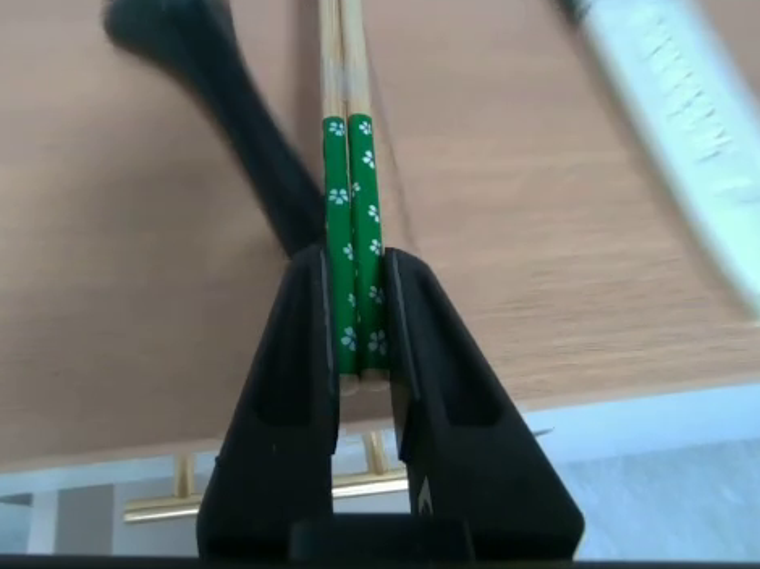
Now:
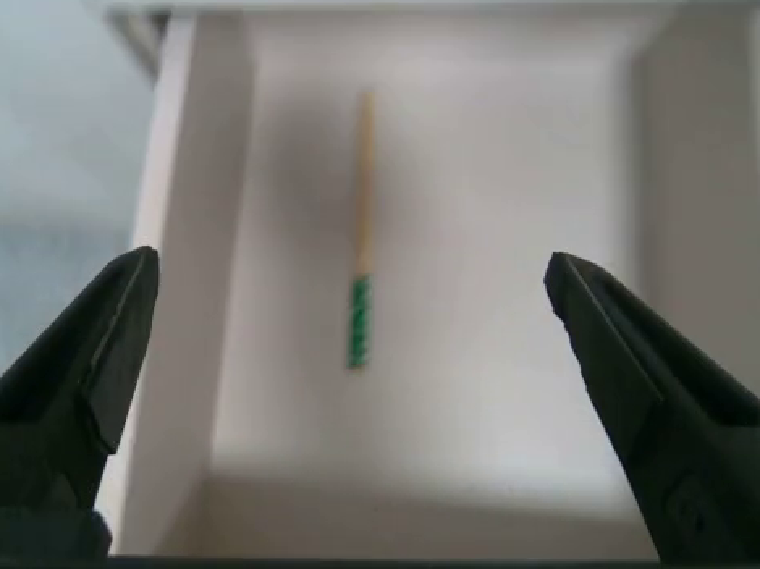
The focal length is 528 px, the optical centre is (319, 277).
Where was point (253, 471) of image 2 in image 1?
out of view
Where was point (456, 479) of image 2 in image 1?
out of view
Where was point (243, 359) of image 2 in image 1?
out of view
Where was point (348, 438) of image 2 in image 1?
out of view
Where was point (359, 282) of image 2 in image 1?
out of view
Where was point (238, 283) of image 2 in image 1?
out of view
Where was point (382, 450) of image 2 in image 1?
out of view
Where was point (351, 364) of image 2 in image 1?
out of view
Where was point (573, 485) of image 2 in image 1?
out of view
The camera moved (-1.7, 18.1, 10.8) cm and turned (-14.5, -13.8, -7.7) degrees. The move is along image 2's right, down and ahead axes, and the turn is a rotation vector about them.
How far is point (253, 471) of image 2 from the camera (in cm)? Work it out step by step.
In image 1: out of view, so can't triangulate
Estimated depth ≈ 43.5 cm
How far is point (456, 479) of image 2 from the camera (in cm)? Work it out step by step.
In image 1: out of view, so can't triangulate
Estimated depth ≈ 41.5 cm
